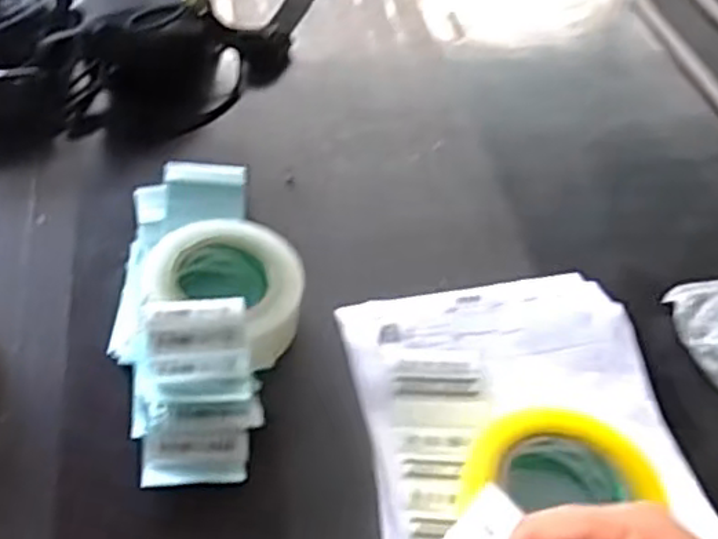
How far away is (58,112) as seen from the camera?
768 millimetres

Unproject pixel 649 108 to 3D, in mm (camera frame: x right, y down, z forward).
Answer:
(282, -161, 865)

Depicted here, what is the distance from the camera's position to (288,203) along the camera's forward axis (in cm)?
75.0

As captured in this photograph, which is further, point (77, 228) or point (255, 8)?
point (255, 8)

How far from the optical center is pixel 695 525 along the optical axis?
57.9 cm

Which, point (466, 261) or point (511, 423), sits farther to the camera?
point (466, 261)

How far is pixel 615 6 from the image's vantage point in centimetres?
97.7

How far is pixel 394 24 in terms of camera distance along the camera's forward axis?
92.9 centimetres

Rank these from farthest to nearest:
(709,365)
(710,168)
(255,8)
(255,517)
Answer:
1. (255,8)
2. (710,168)
3. (709,365)
4. (255,517)

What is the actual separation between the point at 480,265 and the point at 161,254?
10.73 inches

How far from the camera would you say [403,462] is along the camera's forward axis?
59.5cm

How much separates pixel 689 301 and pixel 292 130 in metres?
0.381

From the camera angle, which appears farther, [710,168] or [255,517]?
[710,168]

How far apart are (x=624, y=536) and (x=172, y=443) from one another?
341mm

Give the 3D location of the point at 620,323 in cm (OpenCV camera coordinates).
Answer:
(20.4, 4.2, 69.4)

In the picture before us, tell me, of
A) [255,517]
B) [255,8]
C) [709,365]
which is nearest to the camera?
[255,517]

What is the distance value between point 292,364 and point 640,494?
24.9cm

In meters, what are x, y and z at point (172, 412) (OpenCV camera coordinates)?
(-0.132, 0.101, 0.568)

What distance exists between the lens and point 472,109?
2.801ft

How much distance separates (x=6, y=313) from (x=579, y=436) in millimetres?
439

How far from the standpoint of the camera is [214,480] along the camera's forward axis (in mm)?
569

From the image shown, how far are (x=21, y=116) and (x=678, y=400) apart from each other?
62.4 cm

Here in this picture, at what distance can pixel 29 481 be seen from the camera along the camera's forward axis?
0.546 metres
